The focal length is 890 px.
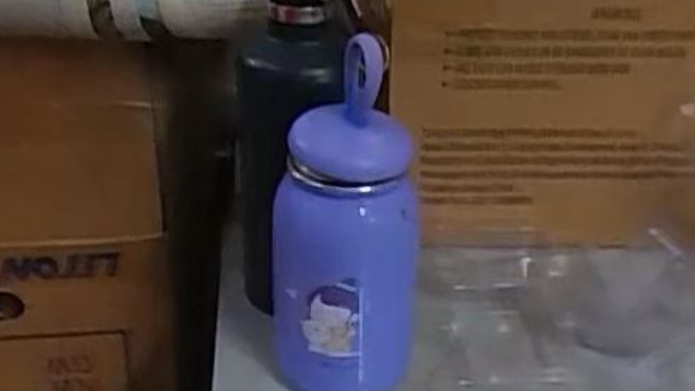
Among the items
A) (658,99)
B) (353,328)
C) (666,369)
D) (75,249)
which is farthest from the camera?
(75,249)

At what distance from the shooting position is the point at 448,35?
568 mm

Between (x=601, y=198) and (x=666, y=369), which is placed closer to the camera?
(x=666, y=369)

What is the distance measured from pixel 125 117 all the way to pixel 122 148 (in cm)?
2.5

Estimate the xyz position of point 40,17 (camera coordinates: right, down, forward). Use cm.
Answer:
(-18.2, -10.6, 52.7)

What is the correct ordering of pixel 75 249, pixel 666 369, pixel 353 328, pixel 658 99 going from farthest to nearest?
pixel 75 249
pixel 658 99
pixel 666 369
pixel 353 328

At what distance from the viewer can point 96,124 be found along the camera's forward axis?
604 mm

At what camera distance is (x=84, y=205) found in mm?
638

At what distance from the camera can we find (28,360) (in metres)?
0.706

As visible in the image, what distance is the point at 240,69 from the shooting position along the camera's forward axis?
513 mm

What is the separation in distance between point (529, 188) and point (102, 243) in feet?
1.032

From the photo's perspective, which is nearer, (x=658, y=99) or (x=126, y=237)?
(x=658, y=99)

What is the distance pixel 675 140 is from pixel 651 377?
0.579ft

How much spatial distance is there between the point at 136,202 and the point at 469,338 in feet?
0.865

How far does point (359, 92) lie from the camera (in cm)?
44.9

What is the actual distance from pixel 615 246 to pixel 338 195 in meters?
0.268

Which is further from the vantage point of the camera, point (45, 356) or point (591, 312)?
point (45, 356)

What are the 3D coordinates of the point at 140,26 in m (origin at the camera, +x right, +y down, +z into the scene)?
(-0.121, -0.099, 0.521)

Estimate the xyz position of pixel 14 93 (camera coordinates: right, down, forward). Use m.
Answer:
(-0.215, -0.066, 0.573)

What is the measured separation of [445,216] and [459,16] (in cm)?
14.4

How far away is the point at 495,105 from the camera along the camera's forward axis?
0.588 m

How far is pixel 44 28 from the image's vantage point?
0.535 meters

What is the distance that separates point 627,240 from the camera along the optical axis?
0.611 meters
